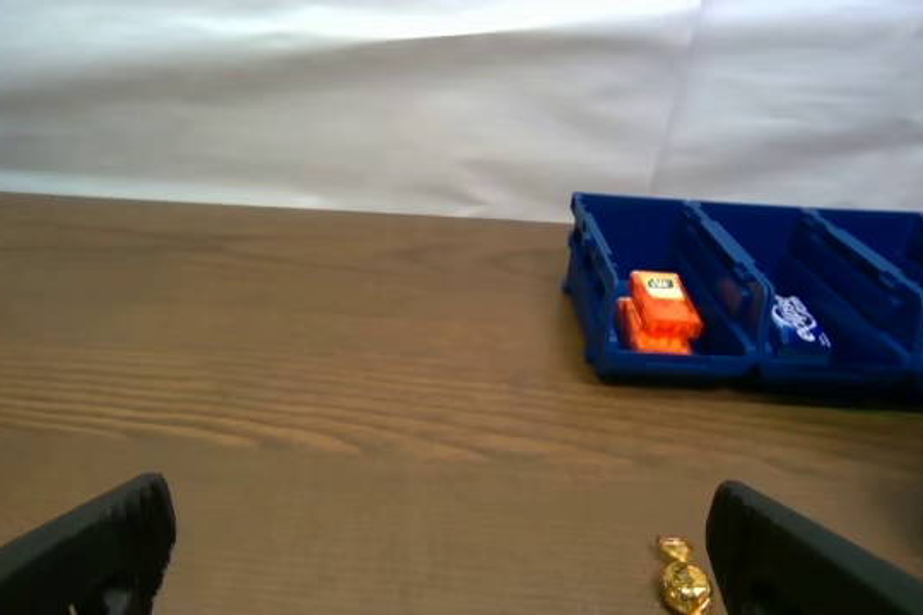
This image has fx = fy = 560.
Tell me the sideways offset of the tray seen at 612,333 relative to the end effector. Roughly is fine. Right by 0.11 m
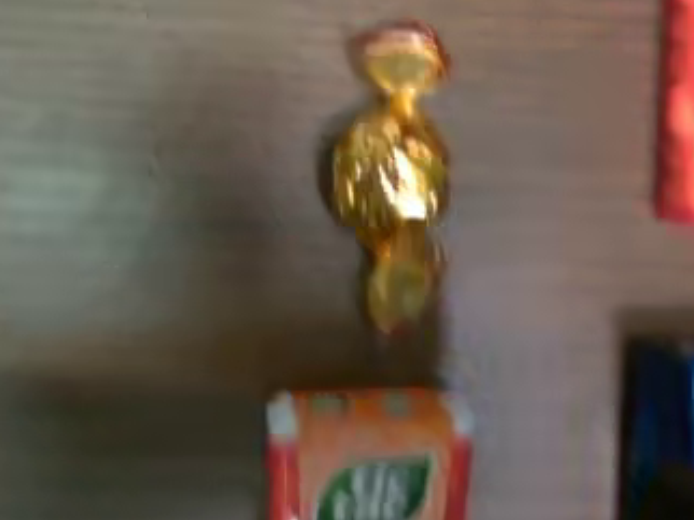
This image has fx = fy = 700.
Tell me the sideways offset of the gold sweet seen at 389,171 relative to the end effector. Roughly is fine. Right by 0.02 m
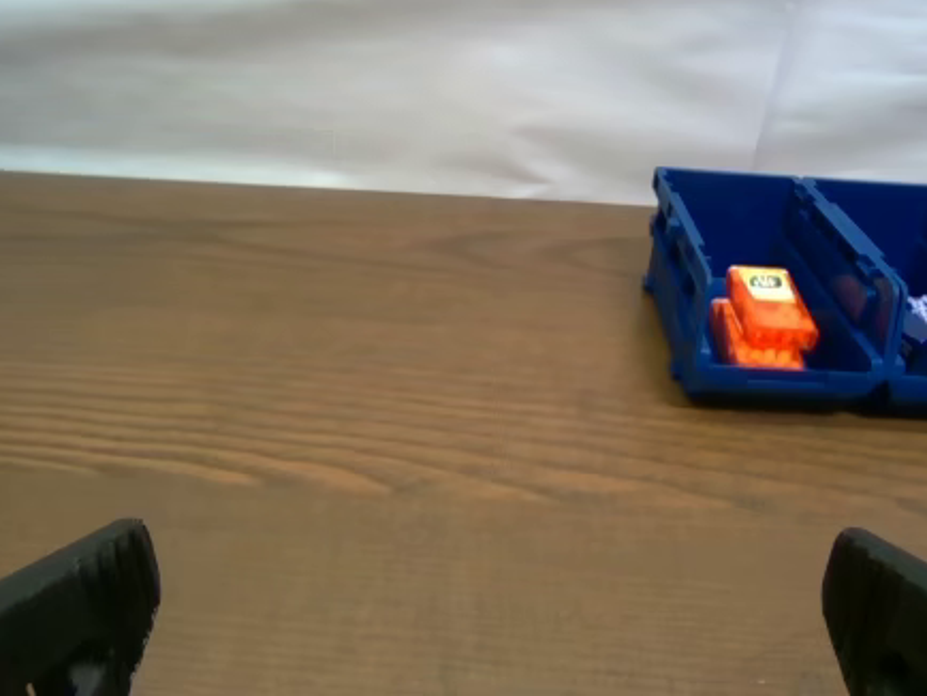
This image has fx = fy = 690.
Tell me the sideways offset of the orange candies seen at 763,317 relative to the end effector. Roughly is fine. Right by 0.15 m
